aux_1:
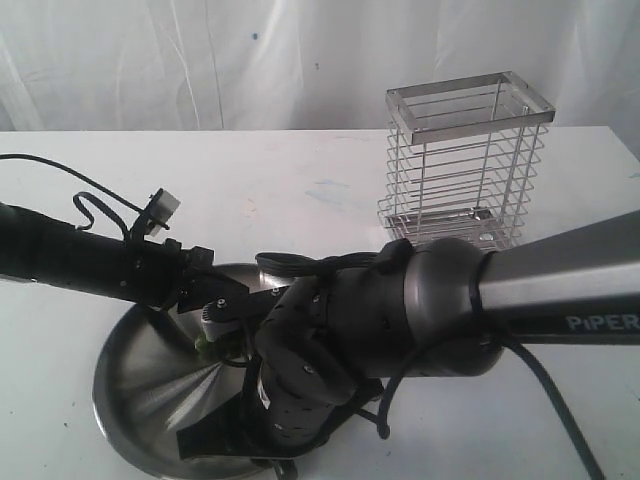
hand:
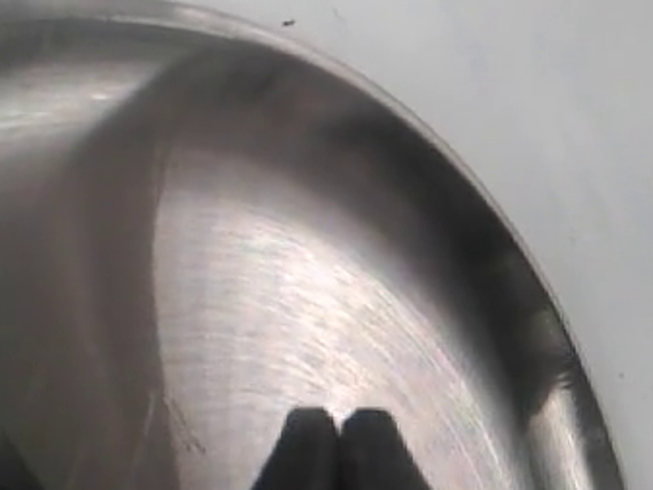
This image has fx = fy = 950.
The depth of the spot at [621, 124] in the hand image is thirty-one centimetres.
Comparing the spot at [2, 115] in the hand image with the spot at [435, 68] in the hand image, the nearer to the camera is the spot at [2, 115] in the hand image.
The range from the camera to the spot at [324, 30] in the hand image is nineteen centimetres.
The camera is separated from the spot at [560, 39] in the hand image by twenty-nine centimetres.
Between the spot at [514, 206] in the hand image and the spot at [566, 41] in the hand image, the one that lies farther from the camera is the spot at [566, 41] in the hand image.
